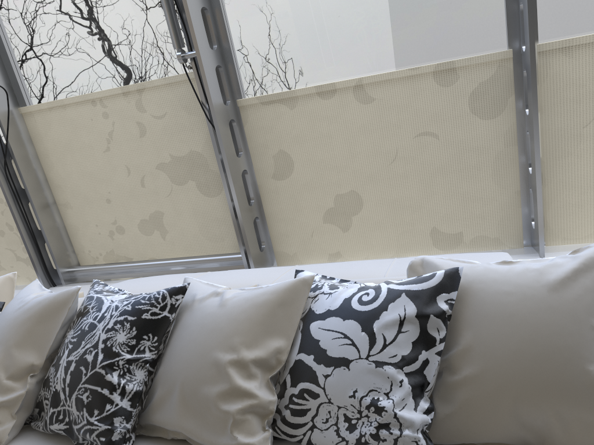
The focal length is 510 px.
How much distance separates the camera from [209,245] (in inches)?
130

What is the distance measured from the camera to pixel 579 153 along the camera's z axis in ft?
8.33

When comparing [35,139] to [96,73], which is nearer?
[96,73]

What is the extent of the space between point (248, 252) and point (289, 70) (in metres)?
1.04

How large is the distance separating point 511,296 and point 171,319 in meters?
1.03

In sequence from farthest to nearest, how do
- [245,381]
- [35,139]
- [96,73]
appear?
[35,139] > [96,73] > [245,381]

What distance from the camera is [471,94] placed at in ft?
8.39

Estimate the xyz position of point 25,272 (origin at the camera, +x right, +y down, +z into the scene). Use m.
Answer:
(-2.00, 0.37, 3.80)

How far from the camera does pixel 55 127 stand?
3.25 metres

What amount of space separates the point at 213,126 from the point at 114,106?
29.2 inches

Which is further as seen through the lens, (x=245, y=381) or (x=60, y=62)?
(x=60, y=62)

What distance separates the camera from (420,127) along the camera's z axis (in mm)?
2683

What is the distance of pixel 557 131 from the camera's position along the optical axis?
8.28 feet

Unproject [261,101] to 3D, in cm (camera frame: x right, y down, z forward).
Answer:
(-19, -67, 283)

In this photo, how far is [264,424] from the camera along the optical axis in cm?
141

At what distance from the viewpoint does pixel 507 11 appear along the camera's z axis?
7.94 ft

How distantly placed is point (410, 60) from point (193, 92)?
1.21 meters

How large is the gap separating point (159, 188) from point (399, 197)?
1478 mm

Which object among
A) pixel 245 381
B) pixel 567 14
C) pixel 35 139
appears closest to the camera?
pixel 245 381

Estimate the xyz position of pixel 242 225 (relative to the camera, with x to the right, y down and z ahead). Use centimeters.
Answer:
(-31, 2, 289)

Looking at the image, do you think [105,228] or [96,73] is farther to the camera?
[105,228]

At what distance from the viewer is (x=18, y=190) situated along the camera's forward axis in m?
3.34

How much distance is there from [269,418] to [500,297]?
71 centimetres
